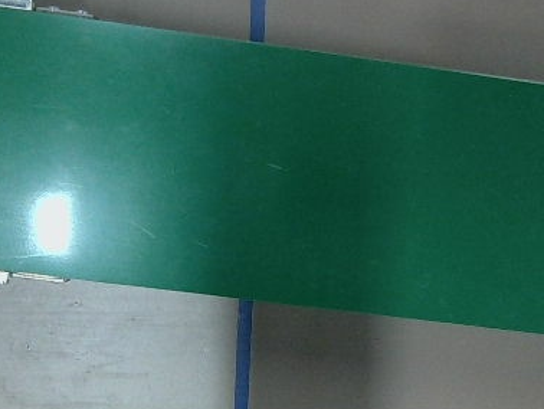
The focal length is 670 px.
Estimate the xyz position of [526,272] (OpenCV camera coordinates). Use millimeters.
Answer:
(155, 42, 410)

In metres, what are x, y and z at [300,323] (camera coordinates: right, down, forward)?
(0.020, 0.085, 0.475)

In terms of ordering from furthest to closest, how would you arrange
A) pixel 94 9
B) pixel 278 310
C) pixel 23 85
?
pixel 278 310 > pixel 94 9 > pixel 23 85

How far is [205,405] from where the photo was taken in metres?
0.477

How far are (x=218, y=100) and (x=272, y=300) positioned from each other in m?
0.123

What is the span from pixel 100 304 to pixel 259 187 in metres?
0.157

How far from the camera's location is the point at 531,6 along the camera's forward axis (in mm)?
464

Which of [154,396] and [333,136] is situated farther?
[154,396]

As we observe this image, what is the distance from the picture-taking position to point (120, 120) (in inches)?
15.16

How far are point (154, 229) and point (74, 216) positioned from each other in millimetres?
47

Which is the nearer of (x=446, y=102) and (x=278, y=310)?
(x=446, y=102)

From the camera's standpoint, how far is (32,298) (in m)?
0.460

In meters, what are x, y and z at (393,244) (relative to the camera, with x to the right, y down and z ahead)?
(0.073, 0.024, 0.401)

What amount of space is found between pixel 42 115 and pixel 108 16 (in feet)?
0.331

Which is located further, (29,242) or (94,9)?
(94,9)

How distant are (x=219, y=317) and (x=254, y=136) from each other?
0.482ft

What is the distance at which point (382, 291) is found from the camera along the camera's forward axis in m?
0.402

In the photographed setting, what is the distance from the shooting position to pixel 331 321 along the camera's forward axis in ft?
1.564

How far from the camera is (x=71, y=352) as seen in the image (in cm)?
46.6

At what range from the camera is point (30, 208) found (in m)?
0.384

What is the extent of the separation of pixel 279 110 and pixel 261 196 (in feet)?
0.170

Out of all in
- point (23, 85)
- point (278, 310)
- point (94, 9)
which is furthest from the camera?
point (278, 310)

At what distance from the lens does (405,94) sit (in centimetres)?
39.6
